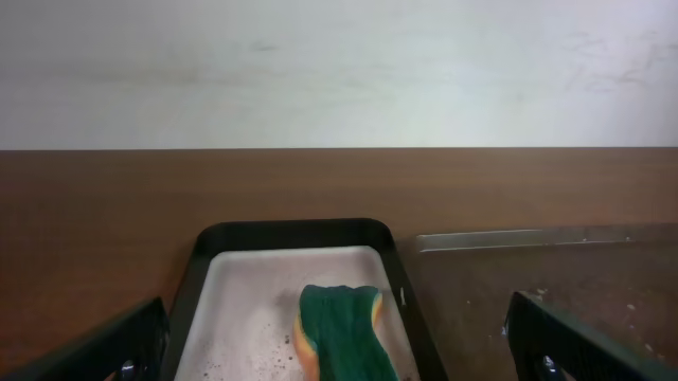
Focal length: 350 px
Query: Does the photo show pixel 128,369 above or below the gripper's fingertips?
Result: below
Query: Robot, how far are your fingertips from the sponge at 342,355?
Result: approx. 156 mm
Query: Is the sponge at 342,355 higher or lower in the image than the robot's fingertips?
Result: lower
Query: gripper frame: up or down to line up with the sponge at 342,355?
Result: down
